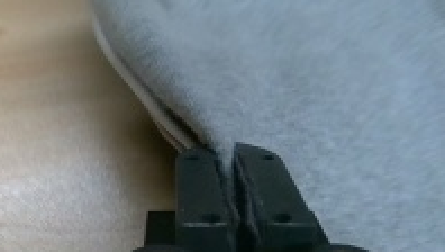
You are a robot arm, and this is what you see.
1. Does the camera see the grey cloth seen at (428, 91) from a shorter distance than pixel (142, 165)?
No.
2. Out of pixel (21, 176) and pixel (203, 228), which one is the farther away?
Pixel (21, 176).
3. Along the viewing direction, how far away is pixel (30, 109) (cm)?
13.9 cm.
4. What's the z-distance of pixel (57, 199) from the camera (cm)?
12.9 cm.
5. what is distance of pixel (74, 151) to the camera
(in cm)
13.7 cm.
